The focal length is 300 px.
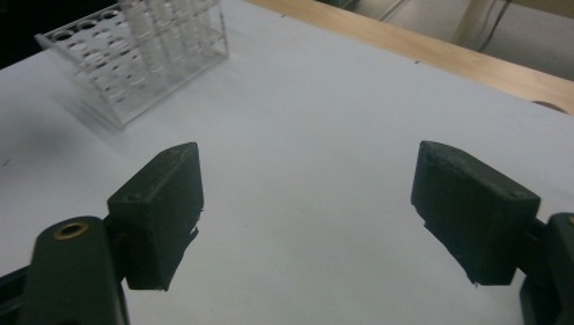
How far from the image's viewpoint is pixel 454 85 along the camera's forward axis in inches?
12.90

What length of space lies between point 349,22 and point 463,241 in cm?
44.4

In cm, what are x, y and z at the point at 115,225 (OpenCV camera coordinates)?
(-4.0, 1.5, 6.8)

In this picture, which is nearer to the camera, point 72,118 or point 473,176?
point 473,176

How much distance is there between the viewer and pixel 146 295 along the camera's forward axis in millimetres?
200

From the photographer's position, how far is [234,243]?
0.222m

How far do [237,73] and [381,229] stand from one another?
23.4cm

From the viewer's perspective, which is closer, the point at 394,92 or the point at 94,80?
the point at 94,80

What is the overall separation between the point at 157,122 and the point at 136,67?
0.057m

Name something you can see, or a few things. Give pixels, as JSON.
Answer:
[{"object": "clear rack", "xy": [115, 81]}]

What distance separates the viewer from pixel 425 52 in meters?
0.404

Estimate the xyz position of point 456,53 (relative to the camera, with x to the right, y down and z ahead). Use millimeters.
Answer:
(234, -149, 401)

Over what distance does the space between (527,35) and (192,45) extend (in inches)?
79.86

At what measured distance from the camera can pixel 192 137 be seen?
28.5 centimetres

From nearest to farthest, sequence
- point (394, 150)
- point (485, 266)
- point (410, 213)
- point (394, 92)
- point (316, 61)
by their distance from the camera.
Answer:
1. point (485, 266)
2. point (410, 213)
3. point (394, 150)
4. point (394, 92)
5. point (316, 61)

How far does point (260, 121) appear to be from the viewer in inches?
11.71

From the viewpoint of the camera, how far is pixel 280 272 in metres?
0.208

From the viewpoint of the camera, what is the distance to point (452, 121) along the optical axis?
296 mm
